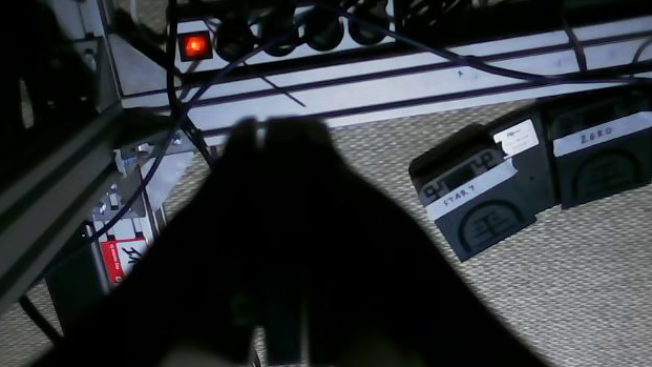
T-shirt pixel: not visible
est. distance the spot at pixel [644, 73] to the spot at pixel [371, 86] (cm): 27.3
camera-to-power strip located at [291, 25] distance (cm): 56.7
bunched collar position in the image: bunched collar not visible
